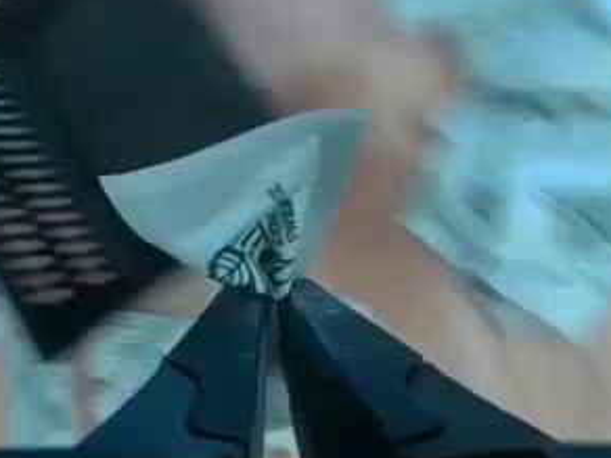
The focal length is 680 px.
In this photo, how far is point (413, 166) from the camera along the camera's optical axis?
0.232 m

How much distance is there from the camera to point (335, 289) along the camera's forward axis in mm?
243

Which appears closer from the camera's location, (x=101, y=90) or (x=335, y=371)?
(x=335, y=371)

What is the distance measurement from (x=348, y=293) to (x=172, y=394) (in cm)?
17.6

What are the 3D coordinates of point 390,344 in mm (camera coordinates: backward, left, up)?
(-83, -10, -13)

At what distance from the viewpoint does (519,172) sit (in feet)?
0.707

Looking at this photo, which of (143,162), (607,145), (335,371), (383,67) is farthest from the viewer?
(143,162)

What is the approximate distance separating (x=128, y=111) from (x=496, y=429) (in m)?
0.218

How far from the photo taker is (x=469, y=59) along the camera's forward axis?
0.220 m

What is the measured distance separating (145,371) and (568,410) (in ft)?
0.488

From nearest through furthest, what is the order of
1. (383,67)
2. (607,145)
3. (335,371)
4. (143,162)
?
(335,371), (607,145), (383,67), (143,162)

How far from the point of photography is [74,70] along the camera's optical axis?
259 millimetres

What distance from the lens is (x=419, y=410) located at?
0.068 m

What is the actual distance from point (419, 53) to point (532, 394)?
4.52 inches

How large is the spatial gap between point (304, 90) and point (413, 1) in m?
0.046

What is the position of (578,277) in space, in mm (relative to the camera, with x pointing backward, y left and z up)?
(-214, -79, -14)

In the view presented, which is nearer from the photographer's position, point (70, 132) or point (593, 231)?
point (593, 231)

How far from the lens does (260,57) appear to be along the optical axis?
0.790 feet

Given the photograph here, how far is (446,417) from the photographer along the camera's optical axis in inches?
2.62

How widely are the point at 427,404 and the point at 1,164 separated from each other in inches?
8.70

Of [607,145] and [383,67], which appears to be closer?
[607,145]

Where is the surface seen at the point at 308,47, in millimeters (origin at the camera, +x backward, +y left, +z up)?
(-236, -1, 64)

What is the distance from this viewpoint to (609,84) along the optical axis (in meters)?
0.208
